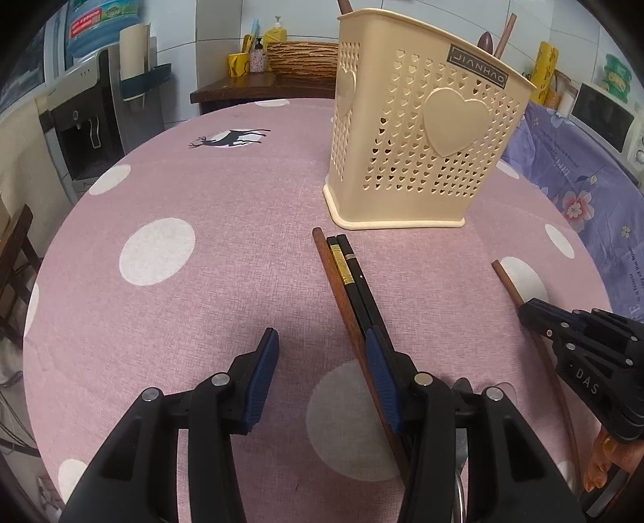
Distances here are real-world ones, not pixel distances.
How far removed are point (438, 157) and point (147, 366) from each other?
225 millimetres

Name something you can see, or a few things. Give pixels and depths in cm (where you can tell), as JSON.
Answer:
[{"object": "water dispenser", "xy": [88, 120]}, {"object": "wicker basket", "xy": [302, 56]}, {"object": "single brown chopstick", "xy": [508, 281], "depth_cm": 17.0}, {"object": "cream perforated utensil holder", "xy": [422, 141], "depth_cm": 13.2}, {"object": "microwave", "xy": [603, 116]}]

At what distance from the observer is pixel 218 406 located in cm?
6.2

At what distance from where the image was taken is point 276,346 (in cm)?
11.2

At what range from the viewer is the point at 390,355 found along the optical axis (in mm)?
90

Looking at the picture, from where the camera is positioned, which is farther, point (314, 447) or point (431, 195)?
point (431, 195)

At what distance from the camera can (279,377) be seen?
11.6 centimetres

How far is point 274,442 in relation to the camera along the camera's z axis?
95 mm

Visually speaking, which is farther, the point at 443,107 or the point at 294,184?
the point at 294,184

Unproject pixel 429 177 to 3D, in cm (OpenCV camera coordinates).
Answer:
(7.7, -6.7, 15.8)

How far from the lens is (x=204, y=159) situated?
242mm

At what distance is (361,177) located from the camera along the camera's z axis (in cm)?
15.3

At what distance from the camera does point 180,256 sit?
15.6 centimetres

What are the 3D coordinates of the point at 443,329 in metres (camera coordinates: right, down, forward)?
(0.077, 0.038, 0.141)

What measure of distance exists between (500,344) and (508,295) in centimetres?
5.1

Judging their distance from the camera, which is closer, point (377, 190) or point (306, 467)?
point (306, 467)

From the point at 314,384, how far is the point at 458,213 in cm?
18.7

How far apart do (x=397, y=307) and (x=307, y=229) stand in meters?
0.086
